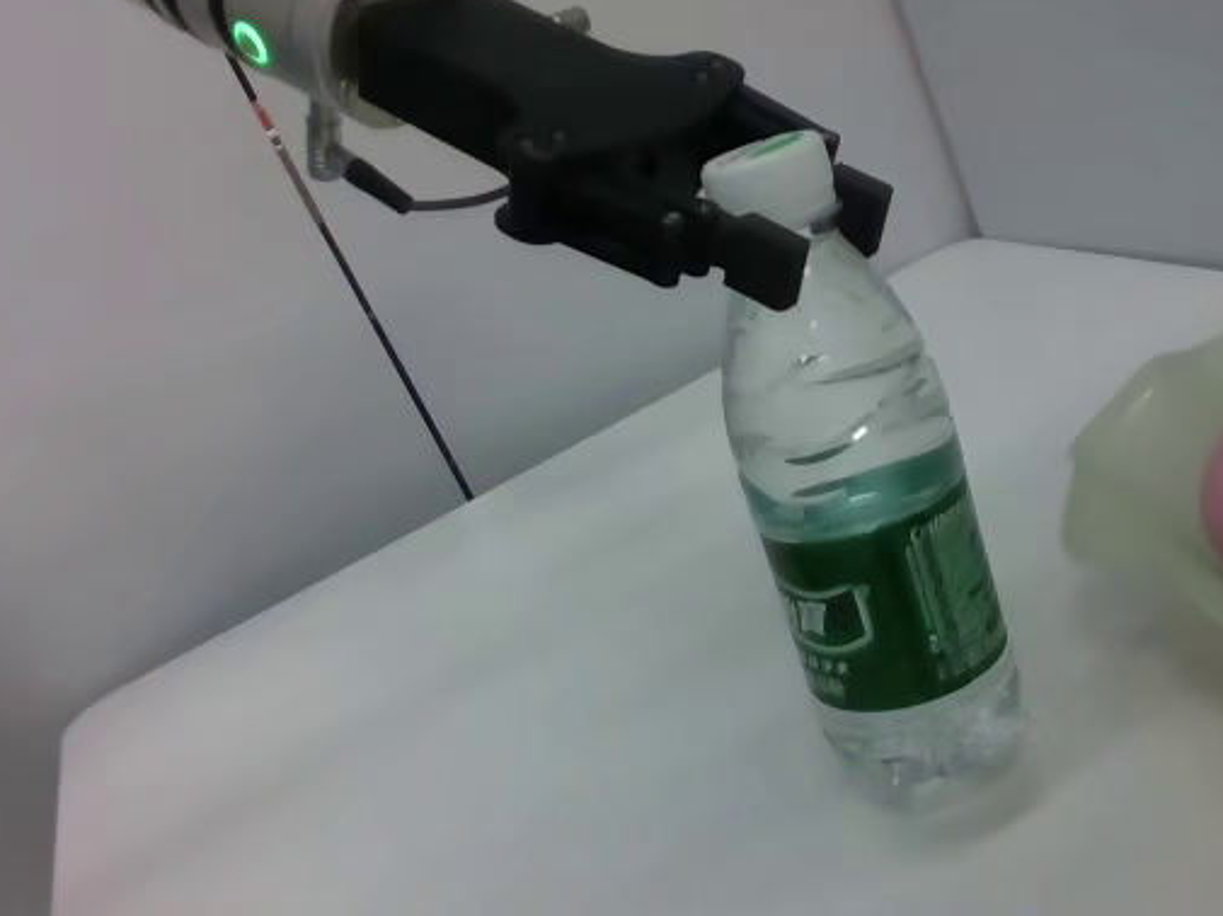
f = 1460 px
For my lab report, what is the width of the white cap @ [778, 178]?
Around 0.021 m, I'd say.
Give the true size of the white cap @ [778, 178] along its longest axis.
Somewhere around 0.030 m.
